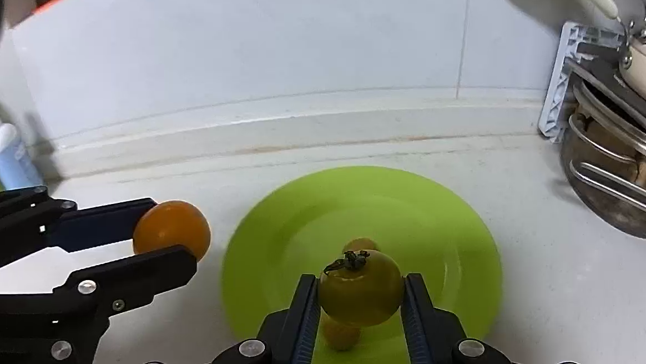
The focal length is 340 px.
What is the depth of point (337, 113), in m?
0.386
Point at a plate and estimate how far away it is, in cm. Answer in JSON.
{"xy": [301, 226], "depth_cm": 30.6}
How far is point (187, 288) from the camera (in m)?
0.260
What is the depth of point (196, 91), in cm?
35.7
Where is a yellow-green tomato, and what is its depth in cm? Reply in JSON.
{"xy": [359, 289], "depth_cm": 10.6}
